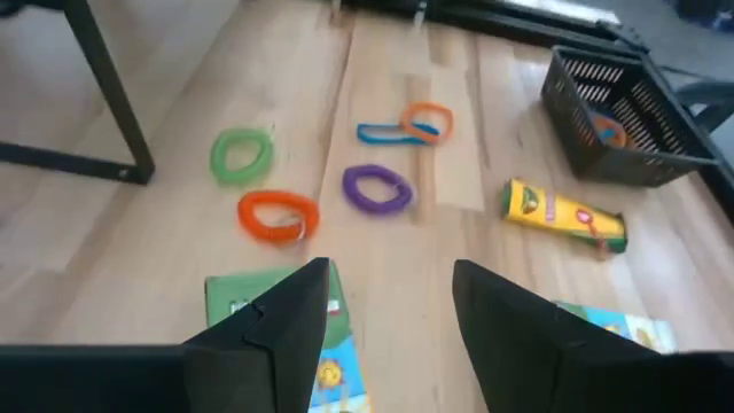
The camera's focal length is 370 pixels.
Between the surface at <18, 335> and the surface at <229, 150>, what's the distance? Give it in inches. ~7 inches.
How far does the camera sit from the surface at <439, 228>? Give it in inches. ~11 inches.
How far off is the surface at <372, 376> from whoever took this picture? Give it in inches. ~8 inches.
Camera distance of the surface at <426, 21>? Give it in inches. ~19 inches.
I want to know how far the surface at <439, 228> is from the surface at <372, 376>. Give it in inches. ~5 inches.
